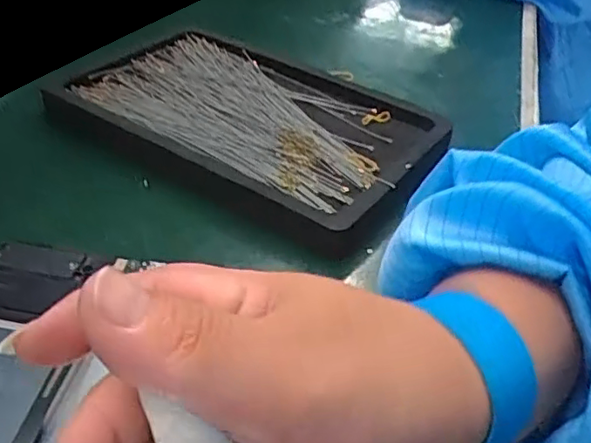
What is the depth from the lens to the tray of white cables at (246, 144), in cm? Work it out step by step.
Edge pixels: (46, 87), (382, 226)
Real size across the view ≈ 24.8 cm
Size in pixels = √((382 − 46)² + (226 − 87)²) = 364 px
Focal length ≈ 610 px
Depth = focal length × real size ÷ size in pixels = 610 × 24.8 ÷ 364 = 41.6 cm
